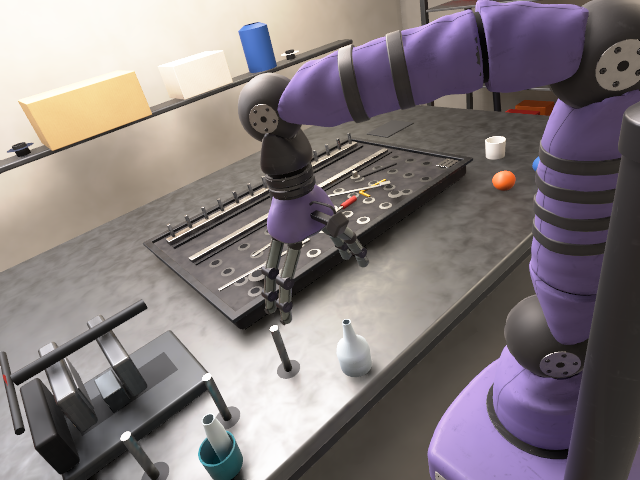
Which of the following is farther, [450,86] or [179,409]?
[179,409]

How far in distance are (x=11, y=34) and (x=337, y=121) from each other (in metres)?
2.483

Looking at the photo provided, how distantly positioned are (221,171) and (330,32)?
1.732 meters

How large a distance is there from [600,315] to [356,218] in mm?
1182

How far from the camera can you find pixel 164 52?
2.631 meters

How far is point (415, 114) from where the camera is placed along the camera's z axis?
8.214 feet

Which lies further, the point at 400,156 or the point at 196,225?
the point at 400,156

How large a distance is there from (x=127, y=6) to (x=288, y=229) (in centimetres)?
255.4

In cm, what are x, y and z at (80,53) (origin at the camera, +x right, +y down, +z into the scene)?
(-132.3, -103.1, 235.5)

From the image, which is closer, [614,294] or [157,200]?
[614,294]

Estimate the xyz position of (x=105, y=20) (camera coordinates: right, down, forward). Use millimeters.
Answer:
(-1200, -1228, 2385)

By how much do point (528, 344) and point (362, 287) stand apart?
28.51 inches

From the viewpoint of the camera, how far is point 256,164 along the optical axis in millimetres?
2345

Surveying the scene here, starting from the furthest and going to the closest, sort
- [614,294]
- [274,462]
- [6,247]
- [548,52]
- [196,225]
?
[6,247], [196,225], [274,462], [548,52], [614,294]

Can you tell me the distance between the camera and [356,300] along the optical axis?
4.043 ft

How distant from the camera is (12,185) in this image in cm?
233.2

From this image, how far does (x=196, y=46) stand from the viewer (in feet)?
9.000

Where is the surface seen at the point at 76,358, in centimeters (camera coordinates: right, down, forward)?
(-72.6, 35.3, 127.1)

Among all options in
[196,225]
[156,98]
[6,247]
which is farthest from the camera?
[156,98]

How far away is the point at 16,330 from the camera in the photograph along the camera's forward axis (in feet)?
4.792

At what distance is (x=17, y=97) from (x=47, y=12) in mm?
467

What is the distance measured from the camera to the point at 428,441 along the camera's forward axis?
64.02 inches

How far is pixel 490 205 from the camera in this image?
1.511 metres
